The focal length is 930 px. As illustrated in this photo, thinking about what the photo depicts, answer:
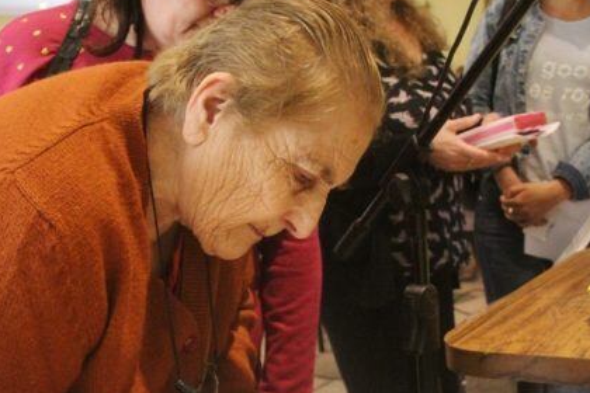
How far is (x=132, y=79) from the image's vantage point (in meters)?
0.88

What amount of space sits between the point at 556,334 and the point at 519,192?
0.98 m

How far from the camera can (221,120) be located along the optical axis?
82cm

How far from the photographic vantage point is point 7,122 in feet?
2.55

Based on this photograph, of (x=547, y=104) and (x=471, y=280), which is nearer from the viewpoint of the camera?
(x=547, y=104)

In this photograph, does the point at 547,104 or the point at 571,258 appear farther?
the point at 547,104

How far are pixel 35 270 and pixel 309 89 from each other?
0.90 feet

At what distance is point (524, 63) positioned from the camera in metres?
2.13

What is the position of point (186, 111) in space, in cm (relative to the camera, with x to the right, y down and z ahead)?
(-10, -8, 83)

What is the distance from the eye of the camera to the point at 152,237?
2.98 feet

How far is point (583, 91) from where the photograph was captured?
2.11 m

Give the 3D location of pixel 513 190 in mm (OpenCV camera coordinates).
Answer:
(473, -13, 2024)

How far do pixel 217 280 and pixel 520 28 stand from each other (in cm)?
140

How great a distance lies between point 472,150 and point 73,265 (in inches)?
40.5

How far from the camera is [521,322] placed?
1.13m

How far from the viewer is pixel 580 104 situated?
2.12 m

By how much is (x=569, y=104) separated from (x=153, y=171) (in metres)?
1.46

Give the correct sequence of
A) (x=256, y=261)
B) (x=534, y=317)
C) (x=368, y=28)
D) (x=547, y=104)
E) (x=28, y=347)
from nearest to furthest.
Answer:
(x=28, y=347)
(x=534, y=317)
(x=256, y=261)
(x=368, y=28)
(x=547, y=104)

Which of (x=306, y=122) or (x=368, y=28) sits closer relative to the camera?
(x=306, y=122)

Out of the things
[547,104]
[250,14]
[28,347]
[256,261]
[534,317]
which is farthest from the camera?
[547,104]

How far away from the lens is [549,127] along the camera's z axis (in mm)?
1617

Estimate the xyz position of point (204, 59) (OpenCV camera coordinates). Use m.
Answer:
(-0.08, -0.12, 0.83)

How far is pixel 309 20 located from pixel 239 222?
201 millimetres
